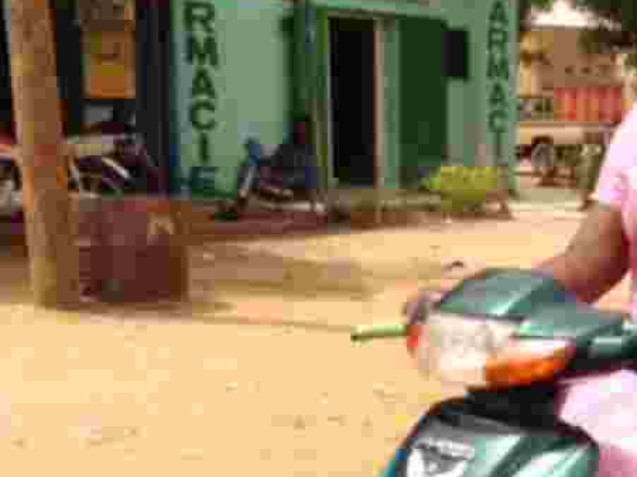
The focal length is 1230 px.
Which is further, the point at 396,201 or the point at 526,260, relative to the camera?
the point at 396,201

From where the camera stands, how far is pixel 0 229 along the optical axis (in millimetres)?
11924

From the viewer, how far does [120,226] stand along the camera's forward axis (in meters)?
7.72

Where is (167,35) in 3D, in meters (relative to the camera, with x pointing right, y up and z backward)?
(-1.81, 2.44, -15.13)

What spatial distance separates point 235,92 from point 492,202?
11.6 feet

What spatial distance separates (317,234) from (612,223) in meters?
10.5

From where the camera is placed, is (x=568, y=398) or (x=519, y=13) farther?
(x=519, y=13)

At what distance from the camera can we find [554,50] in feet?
159

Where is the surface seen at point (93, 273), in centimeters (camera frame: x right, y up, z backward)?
(-140, -22, -784)

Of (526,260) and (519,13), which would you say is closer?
(526,260)

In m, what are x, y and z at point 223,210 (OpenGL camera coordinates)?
(-1.04, 0.30, -13.80)

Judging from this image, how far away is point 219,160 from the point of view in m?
15.6

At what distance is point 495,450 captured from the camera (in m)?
1.61

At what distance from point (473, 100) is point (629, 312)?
1721 cm

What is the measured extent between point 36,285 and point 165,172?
24.5ft

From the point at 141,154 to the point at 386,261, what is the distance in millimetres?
3116

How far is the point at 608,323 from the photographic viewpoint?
1.62 metres

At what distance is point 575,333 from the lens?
1592mm

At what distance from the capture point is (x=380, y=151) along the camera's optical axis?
18100 millimetres

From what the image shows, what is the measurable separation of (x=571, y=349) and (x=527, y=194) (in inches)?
794

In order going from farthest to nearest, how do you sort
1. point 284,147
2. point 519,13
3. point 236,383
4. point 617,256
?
point 519,13 > point 284,147 > point 236,383 > point 617,256

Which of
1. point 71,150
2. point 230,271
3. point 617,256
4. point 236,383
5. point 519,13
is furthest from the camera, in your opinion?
point 519,13

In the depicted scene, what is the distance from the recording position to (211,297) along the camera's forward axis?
8327 millimetres
